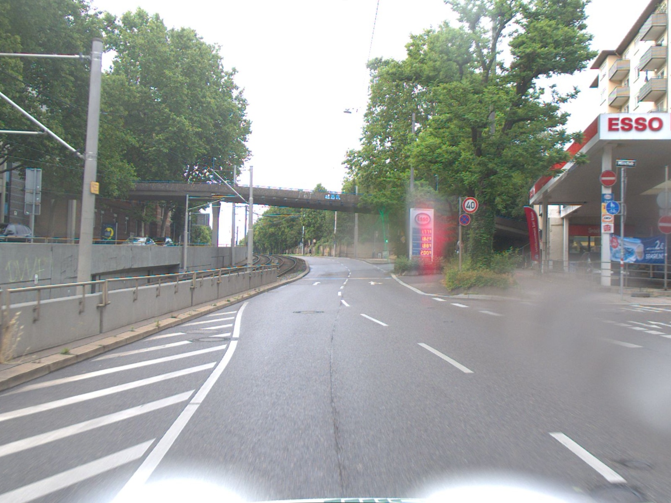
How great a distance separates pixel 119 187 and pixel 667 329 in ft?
166

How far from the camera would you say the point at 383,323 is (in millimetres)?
15172

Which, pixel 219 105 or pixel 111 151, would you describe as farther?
pixel 219 105

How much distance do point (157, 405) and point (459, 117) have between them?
1860 centimetres

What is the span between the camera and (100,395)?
293 inches

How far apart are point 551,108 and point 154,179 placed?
162 ft

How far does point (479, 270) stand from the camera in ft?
86.0

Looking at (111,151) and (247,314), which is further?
(111,151)

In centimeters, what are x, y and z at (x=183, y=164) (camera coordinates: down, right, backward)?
(-842, -1546, -6915)

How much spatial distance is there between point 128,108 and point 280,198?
19092 mm

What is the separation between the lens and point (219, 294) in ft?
72.2

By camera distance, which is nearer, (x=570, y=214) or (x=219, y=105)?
(x=570, y=214)

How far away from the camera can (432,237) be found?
5094 centimetres

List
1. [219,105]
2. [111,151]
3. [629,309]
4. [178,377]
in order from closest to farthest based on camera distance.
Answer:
[178,377] → [629,309] → [111,151] → [219,105]

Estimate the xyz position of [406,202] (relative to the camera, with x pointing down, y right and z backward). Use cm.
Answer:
(-362, 543, -5204)

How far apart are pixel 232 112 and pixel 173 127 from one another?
13.8 metres

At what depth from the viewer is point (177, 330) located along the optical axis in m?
14.1

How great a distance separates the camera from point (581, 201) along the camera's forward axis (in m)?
42.8

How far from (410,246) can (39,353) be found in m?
43.7

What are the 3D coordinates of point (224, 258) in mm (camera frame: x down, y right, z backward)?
(633, -10713, -65726)

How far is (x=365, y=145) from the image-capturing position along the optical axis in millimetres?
64292

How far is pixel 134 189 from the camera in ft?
188

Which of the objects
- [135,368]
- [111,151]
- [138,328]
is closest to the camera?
[135,368]
